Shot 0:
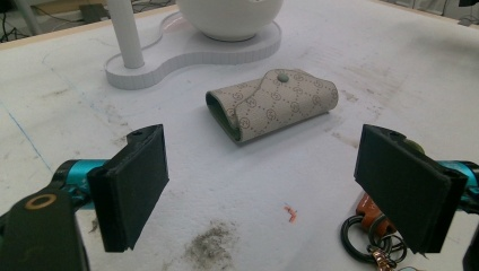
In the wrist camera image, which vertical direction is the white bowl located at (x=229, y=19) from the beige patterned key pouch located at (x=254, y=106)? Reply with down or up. up
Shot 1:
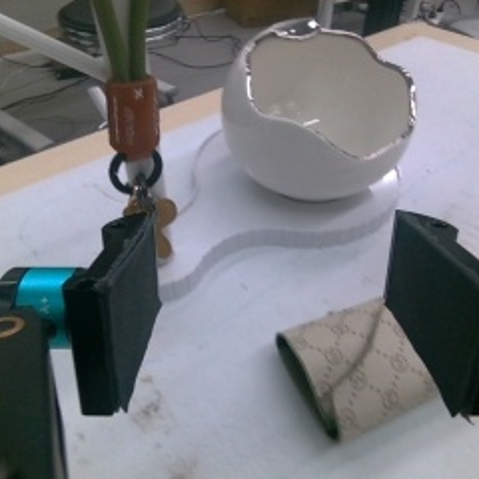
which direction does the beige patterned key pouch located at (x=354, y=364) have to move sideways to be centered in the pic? left
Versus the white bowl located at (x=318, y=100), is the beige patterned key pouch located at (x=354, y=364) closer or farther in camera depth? closer
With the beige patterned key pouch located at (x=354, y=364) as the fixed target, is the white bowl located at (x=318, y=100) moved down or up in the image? down
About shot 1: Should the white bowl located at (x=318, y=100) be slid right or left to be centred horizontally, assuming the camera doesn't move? left
